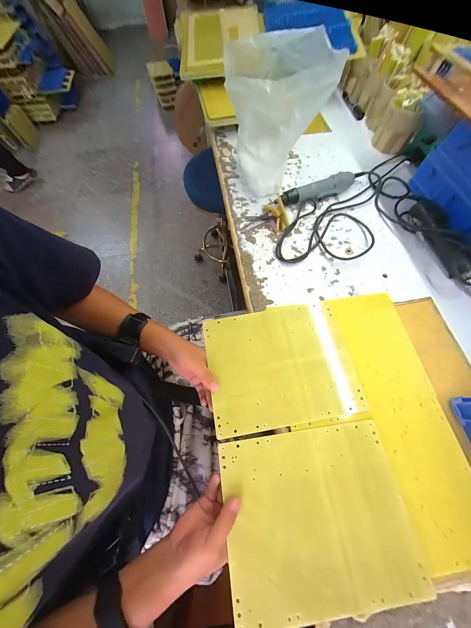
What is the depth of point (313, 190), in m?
0.488
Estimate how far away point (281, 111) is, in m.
0.387
